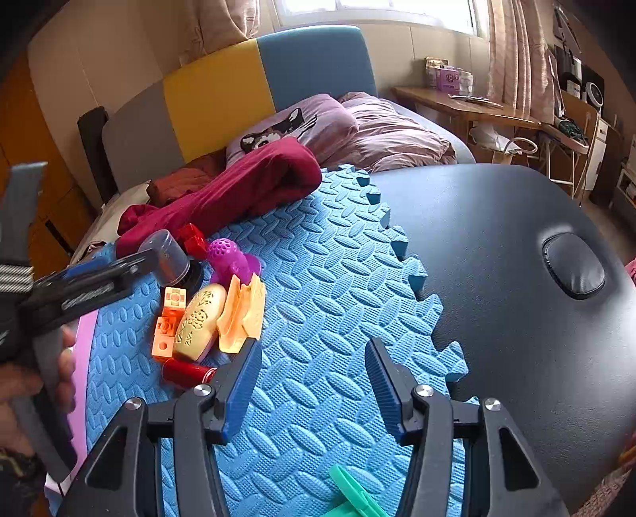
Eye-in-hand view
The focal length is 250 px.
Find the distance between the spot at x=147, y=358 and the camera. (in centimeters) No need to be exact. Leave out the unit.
19

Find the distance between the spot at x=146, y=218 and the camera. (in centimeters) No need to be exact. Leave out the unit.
30

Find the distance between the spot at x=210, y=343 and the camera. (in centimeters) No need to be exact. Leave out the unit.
18

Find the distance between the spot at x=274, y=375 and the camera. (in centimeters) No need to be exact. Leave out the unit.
17

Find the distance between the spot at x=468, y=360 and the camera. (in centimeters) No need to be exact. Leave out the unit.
15

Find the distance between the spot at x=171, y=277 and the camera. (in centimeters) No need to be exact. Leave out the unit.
21

